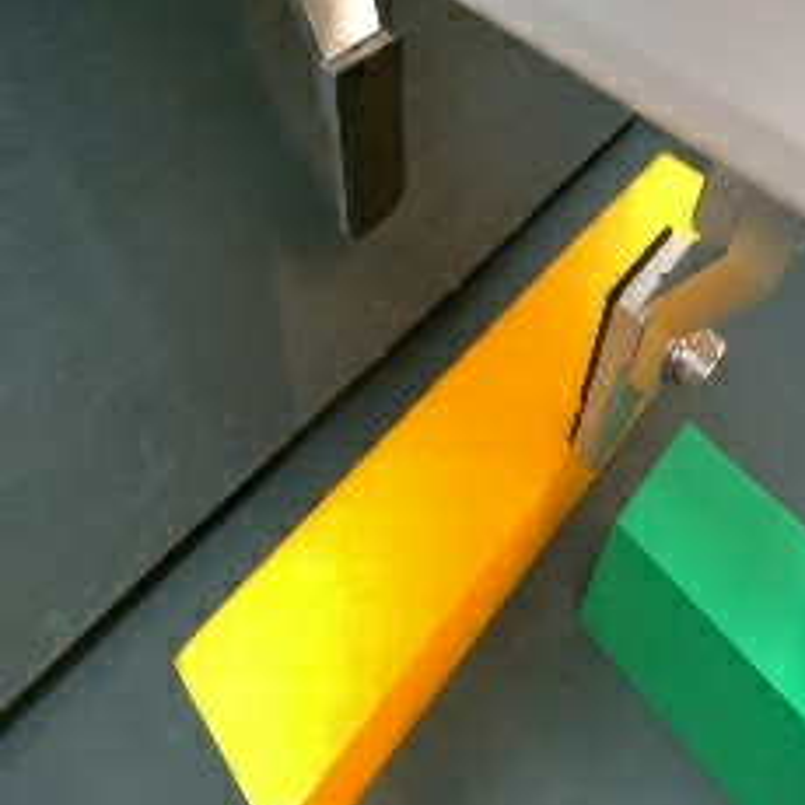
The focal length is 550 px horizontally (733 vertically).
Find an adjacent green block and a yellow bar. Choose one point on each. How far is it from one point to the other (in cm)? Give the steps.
Adjacent green block: at (761, 649), depth ≈ 11.0 cm
Yellow bar: at (323, 663), depth ≈ 11.6 cm
Gap in the image plane ≈ 9.0 cm
Depth gap = 11.6 - 11.0 = 0.6 cm
Total distance = √(gap in the image plane² + depth gap²) = √(9.0² + 0.6²) = 9.0 cm
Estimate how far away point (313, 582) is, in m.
0.124
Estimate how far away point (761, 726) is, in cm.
11.5
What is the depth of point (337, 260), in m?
0.183
